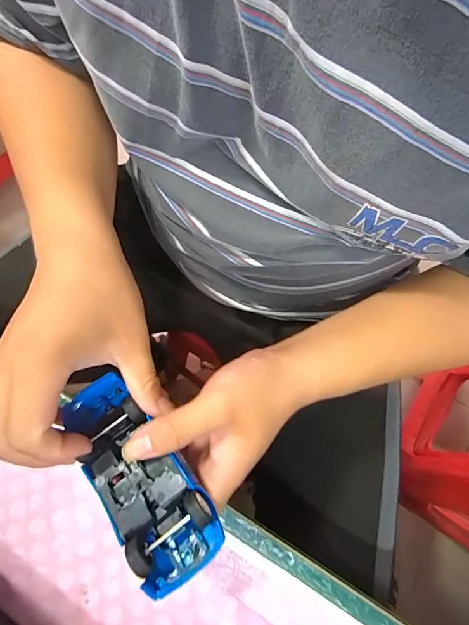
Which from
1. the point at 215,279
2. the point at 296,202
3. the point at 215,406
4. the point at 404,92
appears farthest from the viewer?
the point at 215,279

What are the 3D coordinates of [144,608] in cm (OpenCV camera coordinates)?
(-6.6, 21.6, 26.4)

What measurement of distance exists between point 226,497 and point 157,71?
0.274 meters

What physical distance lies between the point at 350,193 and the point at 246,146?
0.085 m

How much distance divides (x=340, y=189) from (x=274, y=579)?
0.283 meters

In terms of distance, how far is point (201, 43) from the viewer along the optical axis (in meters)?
0.198

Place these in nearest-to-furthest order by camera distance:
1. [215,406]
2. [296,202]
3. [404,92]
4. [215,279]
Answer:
[404,92], [215,406], [296,202], [215,279]

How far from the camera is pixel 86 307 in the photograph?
208 millimetres

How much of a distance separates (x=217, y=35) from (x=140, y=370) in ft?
0.643

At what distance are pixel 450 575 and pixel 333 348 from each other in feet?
3.427

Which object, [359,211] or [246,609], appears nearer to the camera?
[359,211]

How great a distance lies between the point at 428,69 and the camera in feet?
0.529

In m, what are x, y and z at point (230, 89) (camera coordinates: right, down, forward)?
(-0.002, -0.135, 0.220)

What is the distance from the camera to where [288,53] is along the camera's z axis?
185 mm

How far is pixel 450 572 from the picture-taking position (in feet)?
3.069

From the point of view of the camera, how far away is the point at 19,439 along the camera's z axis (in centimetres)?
18.9

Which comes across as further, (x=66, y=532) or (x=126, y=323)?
(x=66, y=532)

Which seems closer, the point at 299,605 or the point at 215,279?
the point at 299,605

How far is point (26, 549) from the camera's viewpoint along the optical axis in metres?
0.272

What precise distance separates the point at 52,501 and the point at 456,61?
1.209 ft

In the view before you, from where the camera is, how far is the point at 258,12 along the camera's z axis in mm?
173

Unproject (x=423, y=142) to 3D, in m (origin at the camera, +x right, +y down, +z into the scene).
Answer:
(0.096, -0.086, 0.183)

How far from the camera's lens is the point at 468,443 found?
1.015 meters
